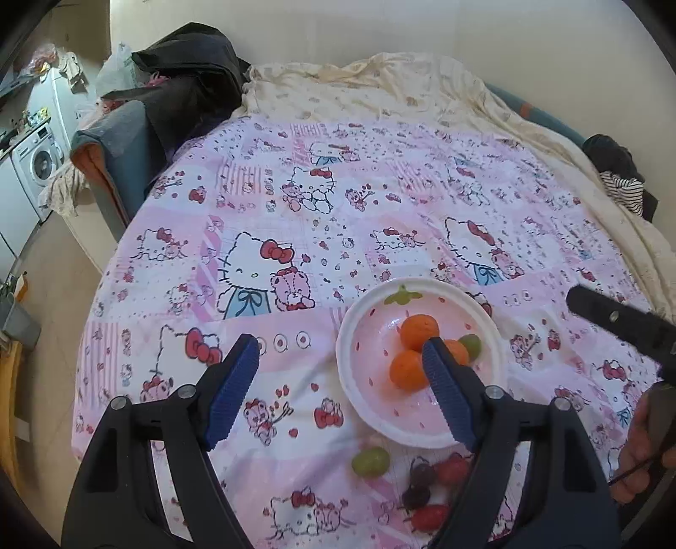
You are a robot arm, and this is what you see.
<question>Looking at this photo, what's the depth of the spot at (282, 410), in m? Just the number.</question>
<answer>0.216</answer>
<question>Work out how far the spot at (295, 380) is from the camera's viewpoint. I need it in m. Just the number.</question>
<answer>0.233</answer>
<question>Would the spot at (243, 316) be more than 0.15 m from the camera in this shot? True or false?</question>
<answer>true</answer>
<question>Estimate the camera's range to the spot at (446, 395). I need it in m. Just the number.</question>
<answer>0.083</answer>
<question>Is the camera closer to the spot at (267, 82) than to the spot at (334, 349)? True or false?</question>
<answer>false</answer>
